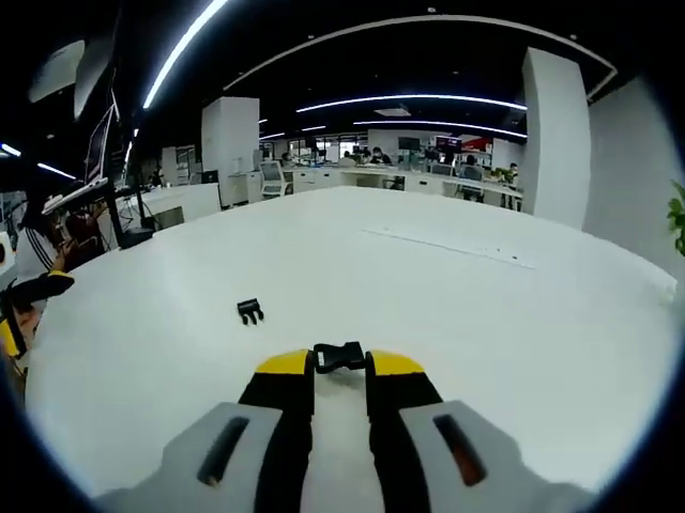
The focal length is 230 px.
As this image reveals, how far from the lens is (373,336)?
0.18 m

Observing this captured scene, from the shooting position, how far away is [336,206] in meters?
0.62

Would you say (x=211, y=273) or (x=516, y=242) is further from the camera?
(x=516, y=242)

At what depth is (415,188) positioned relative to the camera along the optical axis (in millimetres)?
2135

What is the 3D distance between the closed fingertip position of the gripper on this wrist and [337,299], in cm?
10.0

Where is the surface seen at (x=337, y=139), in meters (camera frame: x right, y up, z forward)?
(-0.107, 2.945, 5.204)

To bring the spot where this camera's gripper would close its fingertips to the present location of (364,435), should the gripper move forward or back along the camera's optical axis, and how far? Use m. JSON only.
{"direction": "back", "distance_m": 0.031}

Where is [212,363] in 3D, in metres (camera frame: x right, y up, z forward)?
(-0.099, -0.083, 0.137)

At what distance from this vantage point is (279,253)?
1.068 ft

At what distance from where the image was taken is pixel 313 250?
1.095ft

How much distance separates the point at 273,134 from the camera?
16.900ft

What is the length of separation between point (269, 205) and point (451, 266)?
0.56m

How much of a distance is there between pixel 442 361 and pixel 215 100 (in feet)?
17.53

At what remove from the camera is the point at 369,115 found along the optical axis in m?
4.82

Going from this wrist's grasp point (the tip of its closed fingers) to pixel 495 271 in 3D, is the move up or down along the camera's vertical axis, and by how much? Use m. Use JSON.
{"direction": "up", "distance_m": 0.031}

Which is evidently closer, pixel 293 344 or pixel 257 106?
pixel 293 344

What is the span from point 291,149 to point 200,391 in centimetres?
607.6

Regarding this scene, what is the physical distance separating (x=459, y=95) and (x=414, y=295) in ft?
15.53

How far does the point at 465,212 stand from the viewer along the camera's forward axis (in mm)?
587

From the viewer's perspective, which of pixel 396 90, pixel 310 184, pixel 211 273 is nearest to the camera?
pixel 211 273

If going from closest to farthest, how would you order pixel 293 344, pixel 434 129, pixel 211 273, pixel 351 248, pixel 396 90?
1. pixel 293 344
2. pixel 211 273
3. pixel 351 248
4. pixel 396 90
5. pixel 434 129

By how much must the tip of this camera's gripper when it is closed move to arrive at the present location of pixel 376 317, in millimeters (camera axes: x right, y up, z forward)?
(20, -2, 72)

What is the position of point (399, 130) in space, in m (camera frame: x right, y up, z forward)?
(1.409, 3.032, 4.773)

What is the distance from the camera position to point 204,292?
22.8cm

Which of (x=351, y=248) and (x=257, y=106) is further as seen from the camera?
(x=257, y=106)

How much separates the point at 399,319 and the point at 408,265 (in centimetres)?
10.8

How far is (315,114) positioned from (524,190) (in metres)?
4.99
